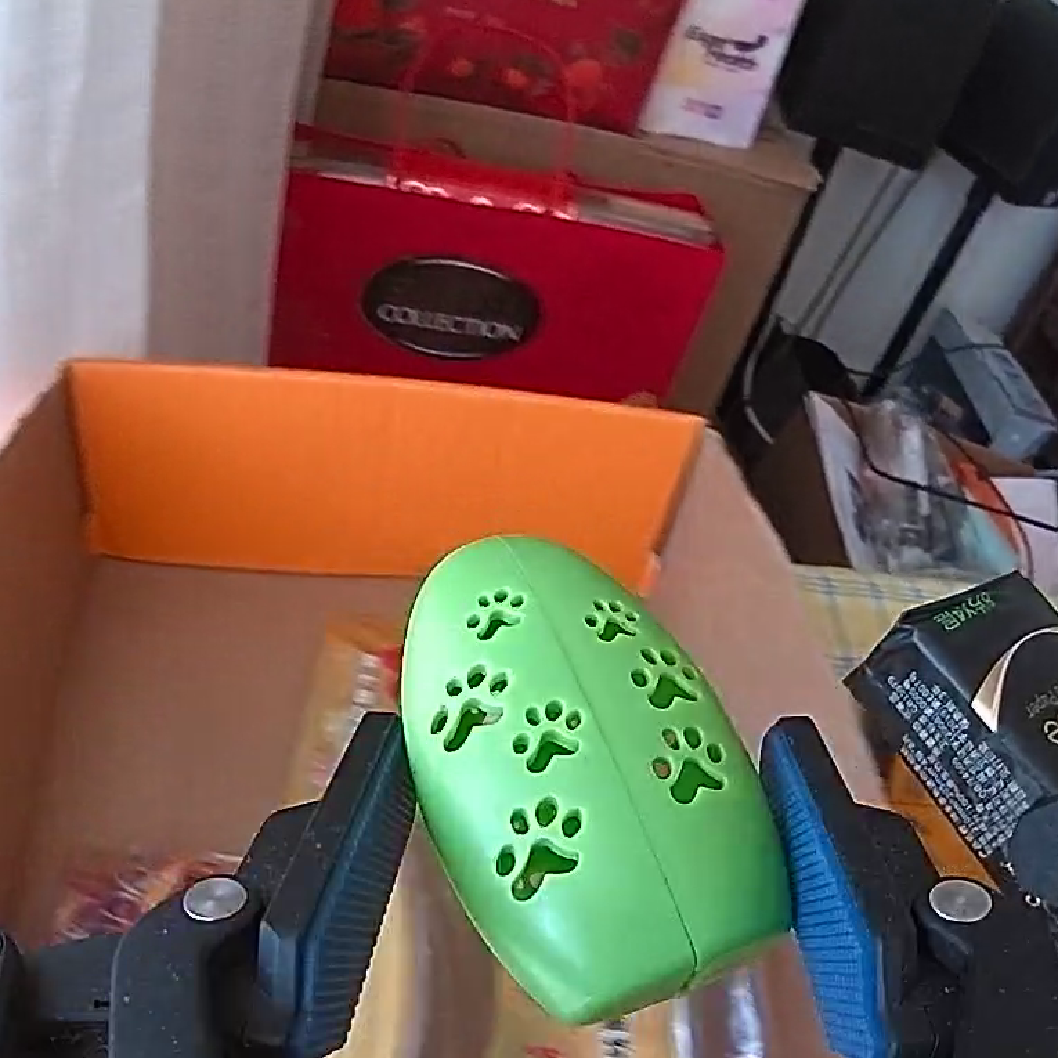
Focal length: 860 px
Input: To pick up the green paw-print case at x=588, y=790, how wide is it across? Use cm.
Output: approx. 4.1 cm
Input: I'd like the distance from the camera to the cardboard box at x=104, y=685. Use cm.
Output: approx. 27.3 cm
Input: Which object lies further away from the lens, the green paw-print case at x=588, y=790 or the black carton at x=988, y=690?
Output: the black carton
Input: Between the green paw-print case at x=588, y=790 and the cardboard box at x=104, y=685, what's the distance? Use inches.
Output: approx. 9.8 in
